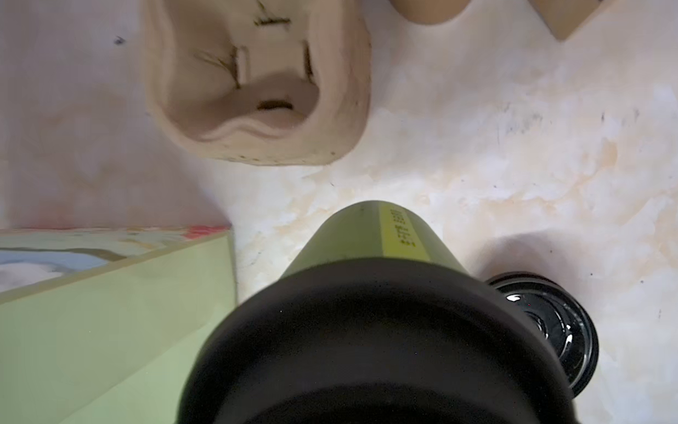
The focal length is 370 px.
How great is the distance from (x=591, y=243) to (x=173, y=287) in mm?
291

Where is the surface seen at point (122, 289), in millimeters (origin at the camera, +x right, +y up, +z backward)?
(-108, -37, -199)

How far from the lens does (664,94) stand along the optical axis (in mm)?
240

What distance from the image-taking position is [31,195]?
0.357m

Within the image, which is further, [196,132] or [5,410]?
[196,132]

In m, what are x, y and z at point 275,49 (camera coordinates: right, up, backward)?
(-0.035, 0.088, -0.221)

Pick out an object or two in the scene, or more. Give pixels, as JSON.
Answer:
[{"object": "loose black lid", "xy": [553, 329]}, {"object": "green cup", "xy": [364, 238]}]

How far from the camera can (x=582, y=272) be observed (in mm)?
260

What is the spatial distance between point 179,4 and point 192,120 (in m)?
0.054

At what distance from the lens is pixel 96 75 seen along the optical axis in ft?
1.096

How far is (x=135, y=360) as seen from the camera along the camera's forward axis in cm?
20.7

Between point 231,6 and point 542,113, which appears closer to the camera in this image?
point 231,6

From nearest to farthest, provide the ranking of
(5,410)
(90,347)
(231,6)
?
(5,410)
(90,347)
(231,6)

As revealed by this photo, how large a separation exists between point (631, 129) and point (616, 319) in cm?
13.2

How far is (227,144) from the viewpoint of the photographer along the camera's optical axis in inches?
7.36

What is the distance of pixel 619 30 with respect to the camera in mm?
244

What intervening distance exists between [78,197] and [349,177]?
0.241 m

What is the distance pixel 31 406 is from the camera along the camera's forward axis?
157mm
